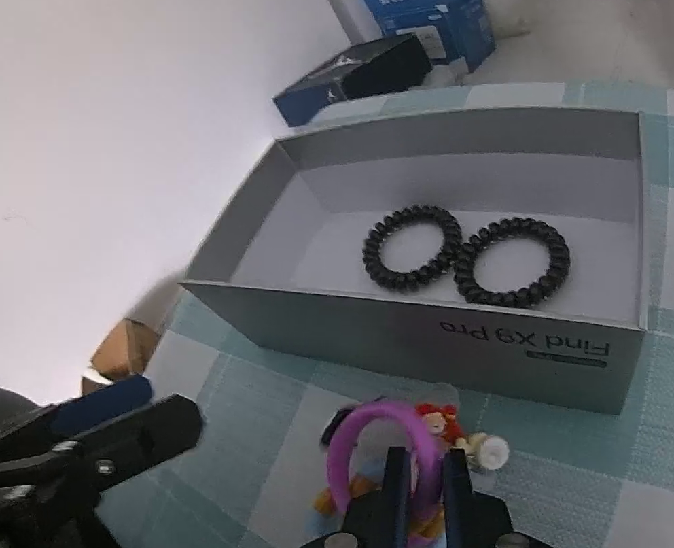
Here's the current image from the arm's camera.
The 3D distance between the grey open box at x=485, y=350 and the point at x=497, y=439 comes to 3 centimeters.
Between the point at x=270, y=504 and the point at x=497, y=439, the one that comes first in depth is the point at x=497, y=439.
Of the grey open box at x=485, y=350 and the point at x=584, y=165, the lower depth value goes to the grey open box at x=485, y=350.
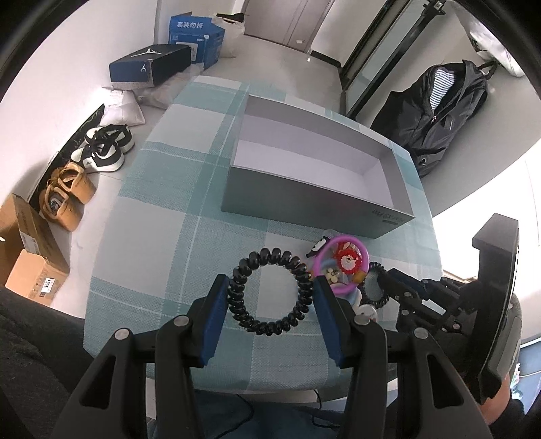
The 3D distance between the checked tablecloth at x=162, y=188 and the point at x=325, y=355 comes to 21 centimeters.
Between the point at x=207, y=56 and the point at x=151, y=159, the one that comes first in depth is the point at x=151, y=159.
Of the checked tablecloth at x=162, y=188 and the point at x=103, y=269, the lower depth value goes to the point at x=103, y=269.
